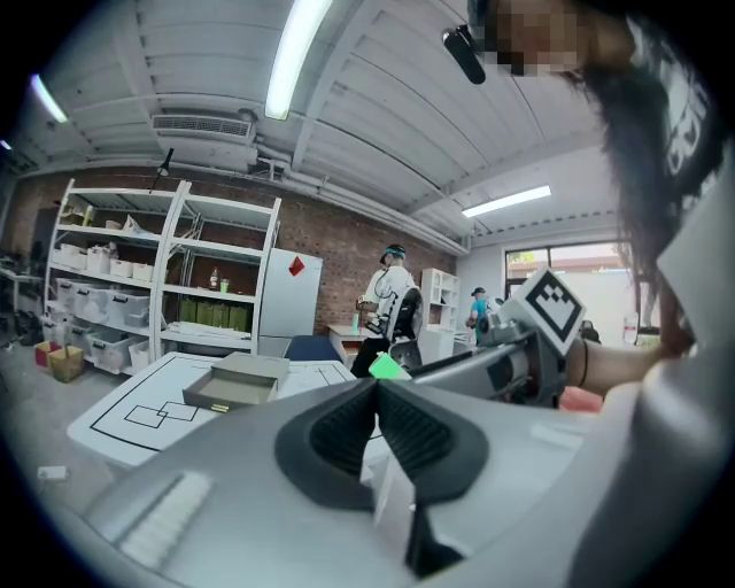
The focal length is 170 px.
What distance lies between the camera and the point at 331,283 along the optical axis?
240.8cm

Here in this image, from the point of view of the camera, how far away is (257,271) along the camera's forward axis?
6.263 feet

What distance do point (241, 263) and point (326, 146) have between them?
173.7 cm

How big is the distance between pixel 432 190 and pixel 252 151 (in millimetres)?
2394

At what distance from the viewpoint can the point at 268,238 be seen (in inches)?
55.94

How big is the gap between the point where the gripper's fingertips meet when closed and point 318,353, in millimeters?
1132

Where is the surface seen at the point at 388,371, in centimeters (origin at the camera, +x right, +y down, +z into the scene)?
(1.5, 6.1, 13.0)

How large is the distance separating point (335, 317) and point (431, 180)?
2351 millimetres

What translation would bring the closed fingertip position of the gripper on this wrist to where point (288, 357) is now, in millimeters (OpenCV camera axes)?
(-521, 351, 892)

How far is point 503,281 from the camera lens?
304.7 centimetres

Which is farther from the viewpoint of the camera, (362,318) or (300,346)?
(362,318)

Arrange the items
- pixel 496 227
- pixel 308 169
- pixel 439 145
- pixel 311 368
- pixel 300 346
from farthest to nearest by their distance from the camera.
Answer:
pixel 496 227 > pixel 308 169 > pixel 439 145 > pixel 300 346 > pixel 311 368

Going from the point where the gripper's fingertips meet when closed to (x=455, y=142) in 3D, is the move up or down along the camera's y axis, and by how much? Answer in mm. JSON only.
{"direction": "up", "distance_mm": 1664}

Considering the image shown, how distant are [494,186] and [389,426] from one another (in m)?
2.920

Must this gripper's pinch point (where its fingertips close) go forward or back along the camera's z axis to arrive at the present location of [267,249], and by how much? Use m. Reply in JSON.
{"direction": "forward", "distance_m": 1.305}

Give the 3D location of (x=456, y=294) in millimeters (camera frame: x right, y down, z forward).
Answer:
(1840, 16, 3469)

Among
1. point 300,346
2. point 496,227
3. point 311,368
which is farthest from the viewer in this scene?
point 496,227

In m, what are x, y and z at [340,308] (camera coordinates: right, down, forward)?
(-0.427, 0.211, 2.481)

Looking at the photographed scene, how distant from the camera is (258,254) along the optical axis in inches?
54.30

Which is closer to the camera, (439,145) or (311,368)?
(311,368)

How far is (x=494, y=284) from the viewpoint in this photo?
3176 millimetres

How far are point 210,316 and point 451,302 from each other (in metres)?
3.864

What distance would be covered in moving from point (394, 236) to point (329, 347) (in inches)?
93.88

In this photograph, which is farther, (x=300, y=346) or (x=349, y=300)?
(x=349, y=300)

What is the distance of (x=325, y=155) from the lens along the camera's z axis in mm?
1802

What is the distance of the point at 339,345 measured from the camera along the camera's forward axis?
6.228ft

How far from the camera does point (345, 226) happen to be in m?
2.501
